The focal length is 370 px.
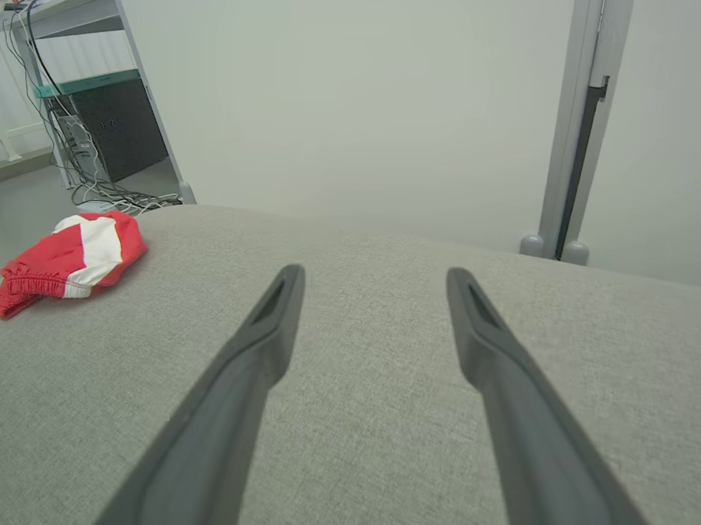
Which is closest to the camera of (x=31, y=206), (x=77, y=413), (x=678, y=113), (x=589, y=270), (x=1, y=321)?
(x=77, y=413)

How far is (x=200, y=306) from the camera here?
0.33 meters

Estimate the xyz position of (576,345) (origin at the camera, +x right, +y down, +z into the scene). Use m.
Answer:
(0.158, 0.059, 0.239)

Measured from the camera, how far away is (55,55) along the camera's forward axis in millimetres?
2163

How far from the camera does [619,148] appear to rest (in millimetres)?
470

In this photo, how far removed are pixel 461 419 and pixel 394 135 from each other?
549mm

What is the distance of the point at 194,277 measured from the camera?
0.38 meters

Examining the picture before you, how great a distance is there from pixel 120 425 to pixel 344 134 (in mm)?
604

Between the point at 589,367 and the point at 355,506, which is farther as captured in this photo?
the point at 589,367

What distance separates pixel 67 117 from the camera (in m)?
1.76

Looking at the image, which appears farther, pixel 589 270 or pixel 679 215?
pixel 679 215

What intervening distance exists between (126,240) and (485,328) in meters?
0.45

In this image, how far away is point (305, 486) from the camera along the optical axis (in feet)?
0.62

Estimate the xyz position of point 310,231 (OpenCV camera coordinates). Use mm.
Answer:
(-50, -40, 456)

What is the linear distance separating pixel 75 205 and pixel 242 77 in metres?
1.42

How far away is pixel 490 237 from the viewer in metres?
0.65

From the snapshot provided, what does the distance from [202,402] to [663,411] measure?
249mm

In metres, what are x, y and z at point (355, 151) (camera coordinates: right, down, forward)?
(0.010, -0.222, 0.714)

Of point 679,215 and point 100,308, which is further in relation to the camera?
point 679,215

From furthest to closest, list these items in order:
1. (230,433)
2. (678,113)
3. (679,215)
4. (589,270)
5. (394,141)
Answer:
(394,141) > (679,215) > (678,113) > (589,270) > (230,433)

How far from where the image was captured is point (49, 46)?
2.05 metres

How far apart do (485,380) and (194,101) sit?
1000mm

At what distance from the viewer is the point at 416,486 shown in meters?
0.18
